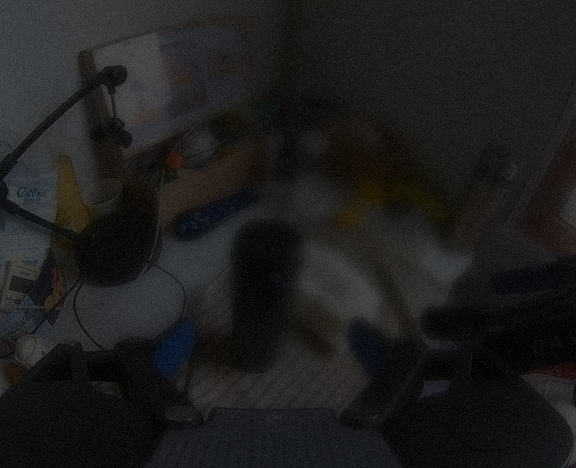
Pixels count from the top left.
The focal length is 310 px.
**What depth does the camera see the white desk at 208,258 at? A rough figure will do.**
50 cm, roughly.

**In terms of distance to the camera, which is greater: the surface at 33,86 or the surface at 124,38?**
The more distant is the surface at 124,38.

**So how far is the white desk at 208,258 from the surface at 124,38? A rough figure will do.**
approx 43 cm

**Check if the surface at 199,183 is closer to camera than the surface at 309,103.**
yes

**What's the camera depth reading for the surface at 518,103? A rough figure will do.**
47 cm or so.

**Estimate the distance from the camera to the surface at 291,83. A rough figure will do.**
Roughly 81 cm from the viewpoint.

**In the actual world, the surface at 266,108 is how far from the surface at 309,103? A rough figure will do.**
Approximately 11 cm.

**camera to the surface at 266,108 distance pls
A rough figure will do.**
Around 72 cm.

